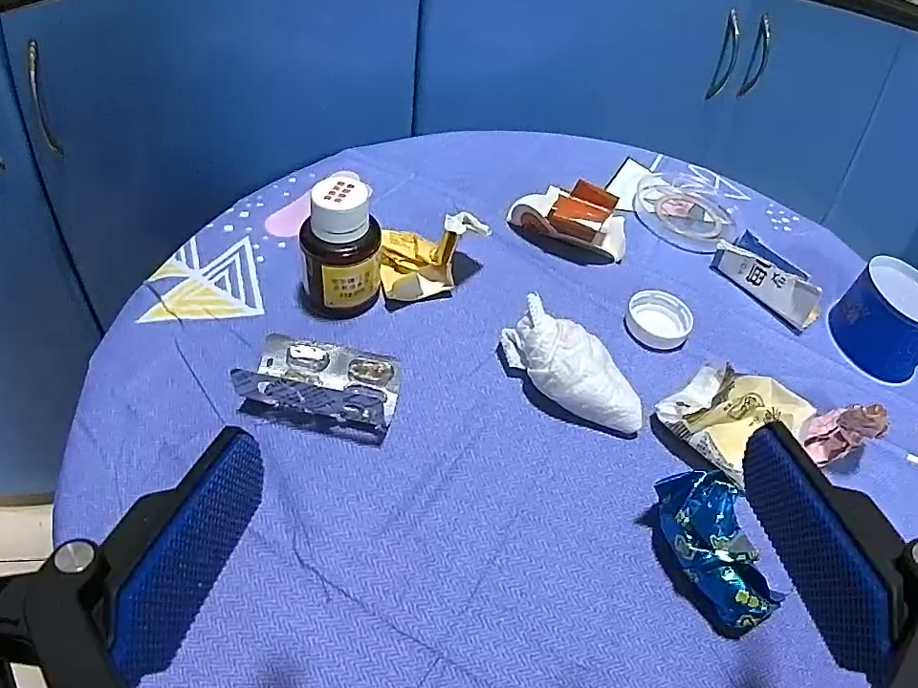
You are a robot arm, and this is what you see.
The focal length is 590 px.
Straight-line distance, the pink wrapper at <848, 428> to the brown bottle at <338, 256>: 29 centimeters.
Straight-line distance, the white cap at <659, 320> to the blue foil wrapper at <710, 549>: 15 centimeters.
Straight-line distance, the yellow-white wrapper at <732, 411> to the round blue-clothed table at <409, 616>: 18 centimeters.
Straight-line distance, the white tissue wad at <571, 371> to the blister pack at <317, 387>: 12 centimeters.
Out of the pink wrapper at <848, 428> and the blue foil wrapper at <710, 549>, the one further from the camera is the pink wrapper.
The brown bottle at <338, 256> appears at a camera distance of 29 centimeters.
